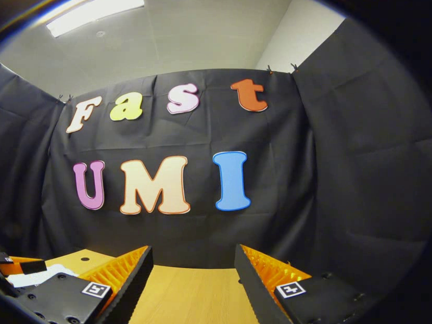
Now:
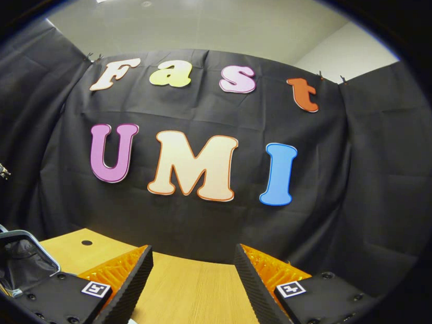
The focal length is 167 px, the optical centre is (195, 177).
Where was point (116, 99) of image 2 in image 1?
[87, 139]
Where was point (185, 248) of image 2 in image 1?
[163, 257]
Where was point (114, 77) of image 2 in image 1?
[83, 118]
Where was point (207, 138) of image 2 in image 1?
[161, 161]
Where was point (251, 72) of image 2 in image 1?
[194, 88]
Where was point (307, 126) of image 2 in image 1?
[256, 127]
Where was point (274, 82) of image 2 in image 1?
[218, 91]
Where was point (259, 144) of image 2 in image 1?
[207, 156]
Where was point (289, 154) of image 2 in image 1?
[238, 160]
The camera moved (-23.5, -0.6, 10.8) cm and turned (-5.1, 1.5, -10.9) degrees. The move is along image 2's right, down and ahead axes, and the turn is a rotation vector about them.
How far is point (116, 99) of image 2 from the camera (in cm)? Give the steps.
In image 1: (87, 139)
Lens distortion: too large to triangulate
Depth ≈ 77.4 cm
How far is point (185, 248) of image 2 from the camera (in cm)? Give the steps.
In image 1: (163, 257)
Lens distortion: too large to triangulate
Depth ≈ 73.5 cm
